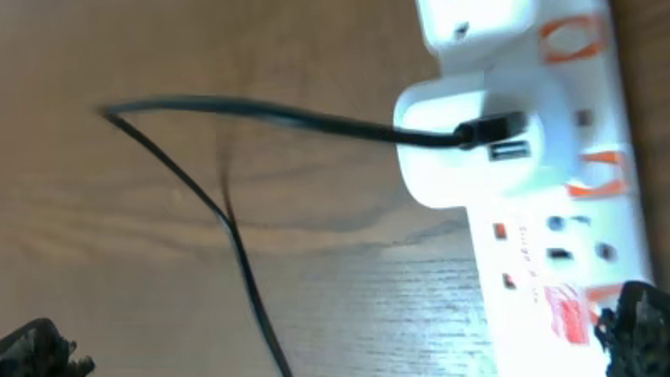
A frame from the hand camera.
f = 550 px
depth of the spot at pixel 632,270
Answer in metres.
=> 0.220 m
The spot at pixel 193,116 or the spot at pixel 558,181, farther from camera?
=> The spot at pixel 193,116
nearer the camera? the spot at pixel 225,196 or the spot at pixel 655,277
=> The spot at pixel 655,277
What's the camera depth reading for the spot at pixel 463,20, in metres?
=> 0.222 m
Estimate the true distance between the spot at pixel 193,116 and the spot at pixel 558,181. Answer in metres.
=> 0.230 m
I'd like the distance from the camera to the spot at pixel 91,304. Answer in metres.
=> 0.441 m
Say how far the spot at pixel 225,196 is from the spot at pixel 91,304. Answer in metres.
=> 0.181 m
